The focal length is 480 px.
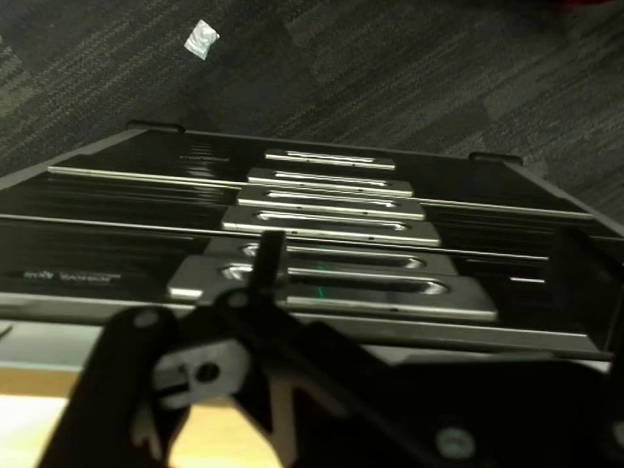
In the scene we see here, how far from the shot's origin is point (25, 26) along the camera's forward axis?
1069 mm

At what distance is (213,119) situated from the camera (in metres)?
1.115

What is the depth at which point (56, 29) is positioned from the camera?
1.067m

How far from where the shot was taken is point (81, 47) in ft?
3.529
